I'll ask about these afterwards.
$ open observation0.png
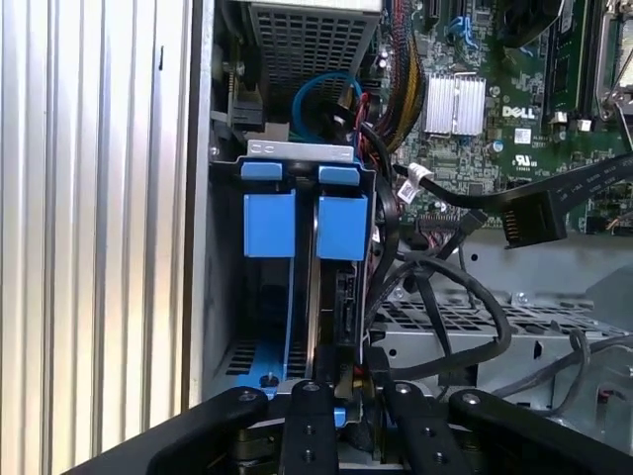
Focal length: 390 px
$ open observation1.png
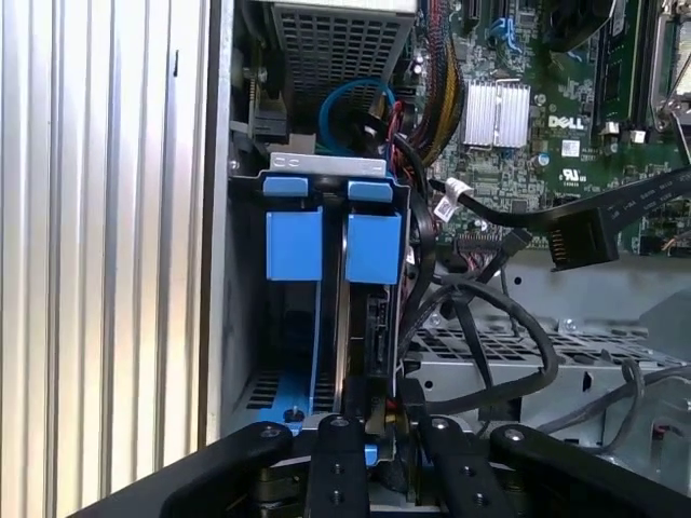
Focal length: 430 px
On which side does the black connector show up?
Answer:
right
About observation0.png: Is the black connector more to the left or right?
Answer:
right
